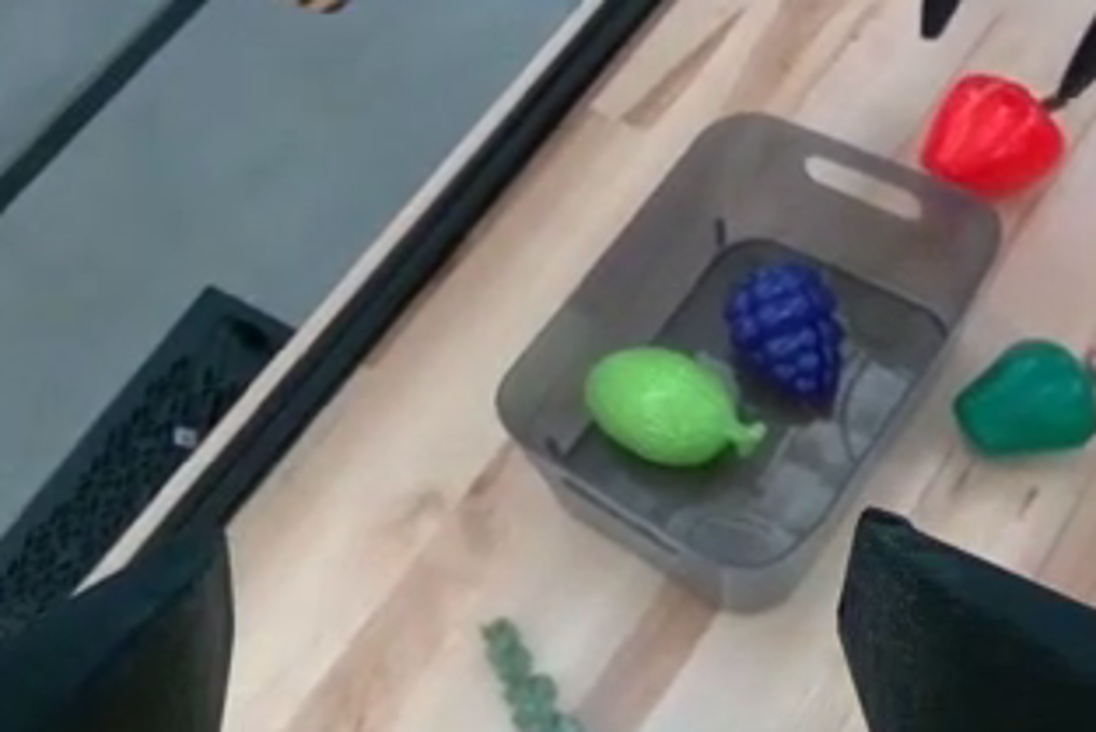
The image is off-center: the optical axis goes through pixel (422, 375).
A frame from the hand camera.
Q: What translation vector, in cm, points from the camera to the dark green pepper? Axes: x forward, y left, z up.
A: (46.3, -24.6, -1.2)
